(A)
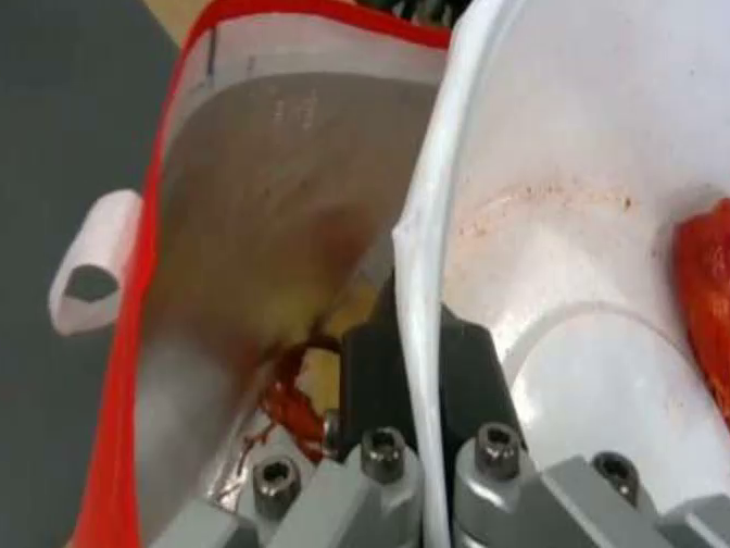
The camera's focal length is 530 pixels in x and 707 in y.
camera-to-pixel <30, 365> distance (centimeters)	36.2
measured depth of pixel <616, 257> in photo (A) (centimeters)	20.0
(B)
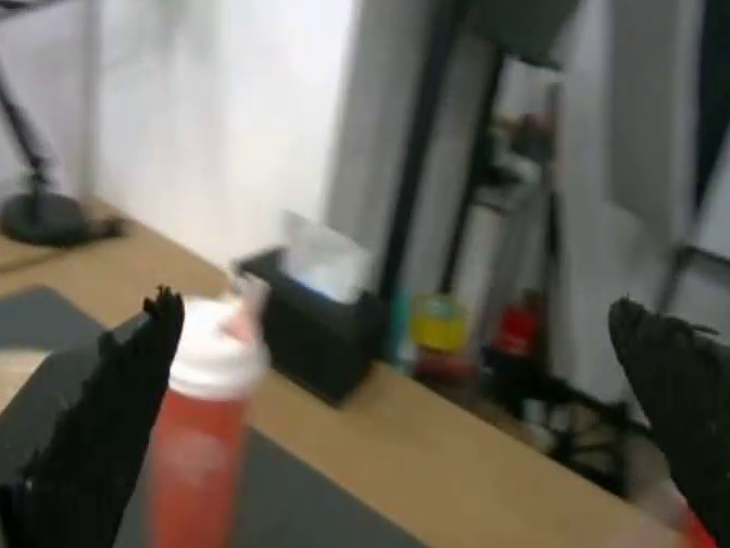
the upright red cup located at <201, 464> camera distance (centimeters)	38.2
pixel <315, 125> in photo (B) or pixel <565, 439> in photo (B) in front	pixel <315, 125> in photo (B)
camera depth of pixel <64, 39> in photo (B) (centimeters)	102.2
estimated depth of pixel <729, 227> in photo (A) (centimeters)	19.3
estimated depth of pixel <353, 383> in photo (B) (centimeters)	73.1
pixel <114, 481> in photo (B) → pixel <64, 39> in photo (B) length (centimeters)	113.3
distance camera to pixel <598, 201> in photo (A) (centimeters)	20.0
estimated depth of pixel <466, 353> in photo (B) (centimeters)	109.7
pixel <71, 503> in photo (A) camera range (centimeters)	33.9
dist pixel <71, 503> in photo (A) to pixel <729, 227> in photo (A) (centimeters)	38.0
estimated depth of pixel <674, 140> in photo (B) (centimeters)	128.1
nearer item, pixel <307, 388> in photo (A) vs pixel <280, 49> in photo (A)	pixel <280, 49> in photo (A)
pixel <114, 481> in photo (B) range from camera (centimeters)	9.0
